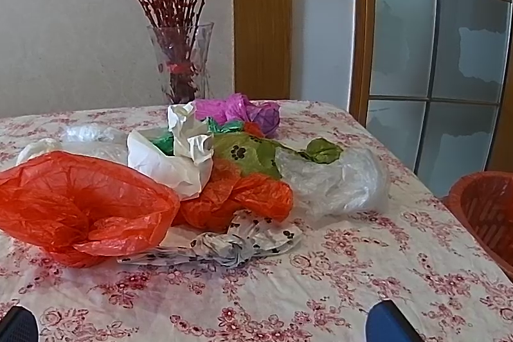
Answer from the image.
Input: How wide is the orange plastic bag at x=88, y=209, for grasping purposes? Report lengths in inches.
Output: 3.5
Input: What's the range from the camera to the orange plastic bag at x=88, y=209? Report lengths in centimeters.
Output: 31.1
